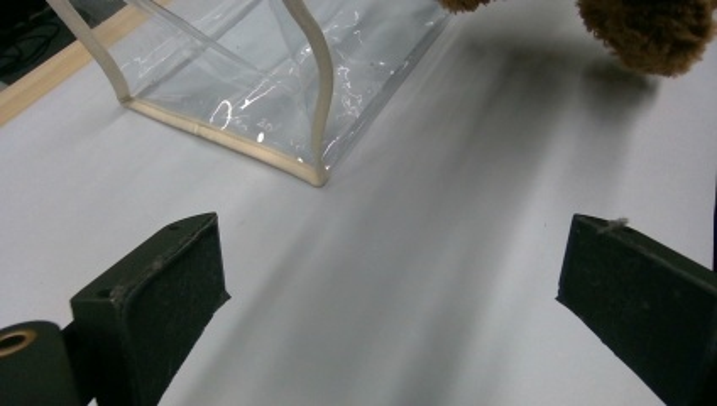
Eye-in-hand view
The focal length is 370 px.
<question>what depth is the bear paw near (x=650, y=29) at
(in centimeters) Roughly is fine. Reply in plain English.</question>
<answer>The range from the camera to the bear paw near (x=650, y=29) is 24cm.</answer>
<question>I'm trying to tell which is farther from the camera, point (x=330, y=307) or point (x=26, y=217). Reply in plain English.</question>
<answer>Of point (x=330, y=307) and point (x=26, y=217), the more distant from the viewpoint is point (x=26, y=217).</answer>
<question>I'd like the distance from the camera to point (x=420, y=68). (in centimeters) Roughly is fine. Reply in plain English.</question>
<answer>The distance between the lens and point (x=420, y=68) is 31cm.</answer>
<question>Tell me the distance from the camera to point (x=125, y=119). (in centimeters) Roughly is fine. Reply in plain English.</question>
<answer>From the viewpoint of this photo, point (x=125, y=119) is 30cm away.</answer>
